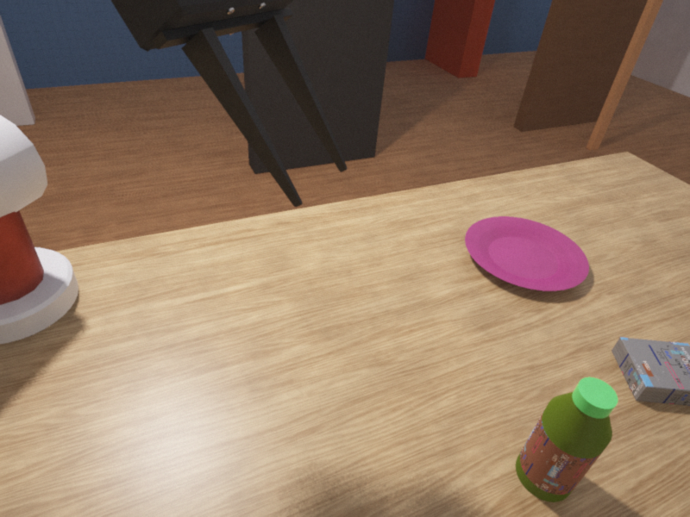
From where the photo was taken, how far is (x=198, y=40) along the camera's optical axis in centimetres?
28.9

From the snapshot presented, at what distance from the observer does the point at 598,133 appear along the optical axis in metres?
2.53

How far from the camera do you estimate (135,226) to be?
5.771 feet

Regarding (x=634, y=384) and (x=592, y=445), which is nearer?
(x=592, y=445)

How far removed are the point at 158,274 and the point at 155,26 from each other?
0.42 meters

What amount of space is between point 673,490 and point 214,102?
2.75 meters

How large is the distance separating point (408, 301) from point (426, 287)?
0.04 m

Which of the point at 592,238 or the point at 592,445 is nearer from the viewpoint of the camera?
the point at 592,445

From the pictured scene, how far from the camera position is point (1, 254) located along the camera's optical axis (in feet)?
1.66

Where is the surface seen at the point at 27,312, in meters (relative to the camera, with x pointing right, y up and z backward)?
(-0.351, -0.060, -0.529)

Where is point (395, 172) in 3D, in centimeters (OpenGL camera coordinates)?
(23.5, 40.0, -223.2)

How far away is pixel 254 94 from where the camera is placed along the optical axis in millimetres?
1904

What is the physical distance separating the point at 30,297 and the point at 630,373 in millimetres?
694

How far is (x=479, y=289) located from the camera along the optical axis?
0.67m

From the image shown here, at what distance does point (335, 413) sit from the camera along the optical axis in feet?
1.63

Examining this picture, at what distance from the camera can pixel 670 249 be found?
0.78 metres

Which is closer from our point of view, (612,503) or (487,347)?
(612,503)
